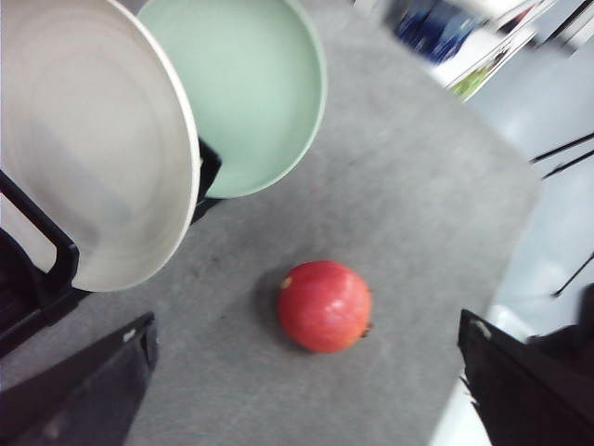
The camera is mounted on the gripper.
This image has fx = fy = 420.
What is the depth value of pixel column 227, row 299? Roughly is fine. 38 cm
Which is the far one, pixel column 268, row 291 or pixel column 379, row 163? pixel column 379, row 163
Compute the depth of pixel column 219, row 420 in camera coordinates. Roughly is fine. 32 cm
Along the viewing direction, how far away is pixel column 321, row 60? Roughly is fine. 36 cm
